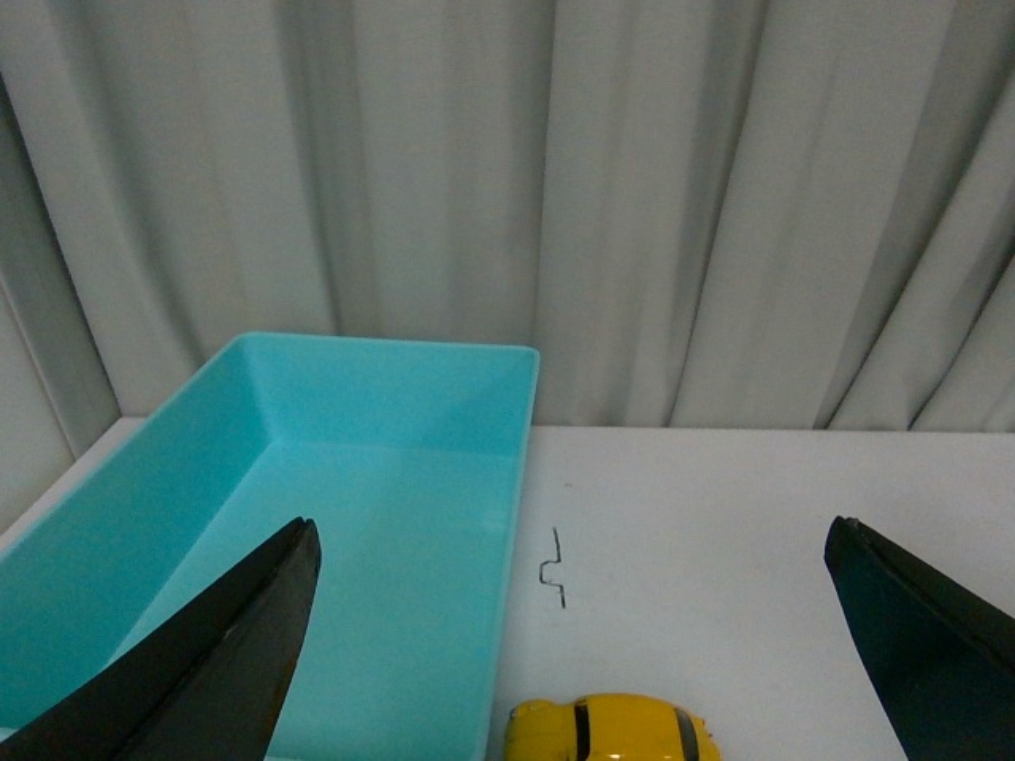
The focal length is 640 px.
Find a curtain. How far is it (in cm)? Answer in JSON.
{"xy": [633, 208], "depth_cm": 45.8}
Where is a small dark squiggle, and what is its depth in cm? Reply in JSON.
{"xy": [557, 549], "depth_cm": 45.6}
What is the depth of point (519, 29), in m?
0.402
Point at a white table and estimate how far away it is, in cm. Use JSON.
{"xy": [762, 539], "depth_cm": 46.9}
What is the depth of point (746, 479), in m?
0.526
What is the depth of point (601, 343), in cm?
53.2
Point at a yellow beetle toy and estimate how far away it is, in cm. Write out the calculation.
Position in the image: (611, 730)
Endpoints: (506, 726), (706, 726)
Span in pixels = 706 − 506 = 200 px
Real span ≈ 10.2 cm
Distance = focal length × real span / span in pixels = 640 × 10.2 / 200 = 32.6 cm
